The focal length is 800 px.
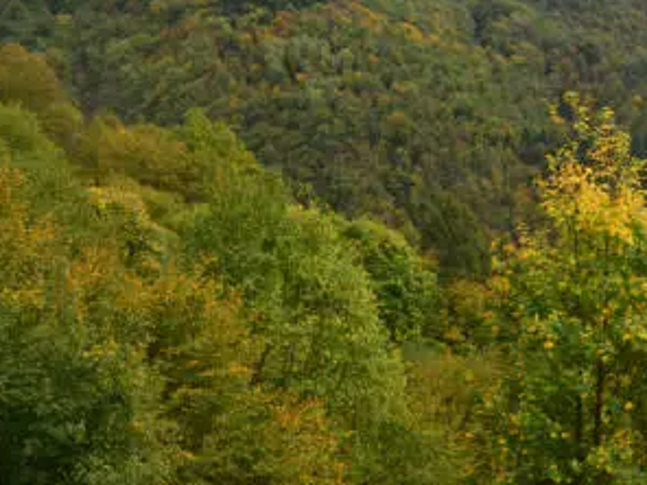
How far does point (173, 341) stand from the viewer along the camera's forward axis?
21205 mm

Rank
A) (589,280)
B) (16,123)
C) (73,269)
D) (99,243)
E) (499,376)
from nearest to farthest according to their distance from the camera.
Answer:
1. (589,280)
2. (499,376)
3. (73,269)
4. (99,243)
5. (16,123)

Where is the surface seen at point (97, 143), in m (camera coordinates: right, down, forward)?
(-17.09, -7.44, 65.21)

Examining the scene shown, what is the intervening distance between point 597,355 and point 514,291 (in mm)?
2152

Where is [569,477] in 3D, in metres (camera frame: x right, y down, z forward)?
(4.39, 4.20, 13.65)

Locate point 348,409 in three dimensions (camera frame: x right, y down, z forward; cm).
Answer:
(87, 578, 2738)

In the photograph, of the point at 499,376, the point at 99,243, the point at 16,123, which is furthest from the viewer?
the point at 16,123

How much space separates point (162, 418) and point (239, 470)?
242 cm

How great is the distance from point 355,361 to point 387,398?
5.99 ft

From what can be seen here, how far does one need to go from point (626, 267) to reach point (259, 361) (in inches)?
592

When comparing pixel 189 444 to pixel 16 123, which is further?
pixel 16 123

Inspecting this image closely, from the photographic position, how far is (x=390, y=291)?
6617 centimetres

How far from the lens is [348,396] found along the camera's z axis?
89.3 ft

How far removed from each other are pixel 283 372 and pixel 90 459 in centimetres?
1274

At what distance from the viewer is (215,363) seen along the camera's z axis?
2103 cm

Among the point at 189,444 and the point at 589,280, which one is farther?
the point at 189,444

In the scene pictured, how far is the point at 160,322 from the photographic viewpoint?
831 inches

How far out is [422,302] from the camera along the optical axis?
7075 centimetres

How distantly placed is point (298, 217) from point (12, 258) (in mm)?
19738

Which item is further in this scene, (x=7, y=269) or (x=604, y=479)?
(x=7, y=269)

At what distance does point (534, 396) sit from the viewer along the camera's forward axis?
14.4 meters

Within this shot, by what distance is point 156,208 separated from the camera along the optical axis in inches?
2018

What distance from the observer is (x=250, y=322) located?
25.8 m
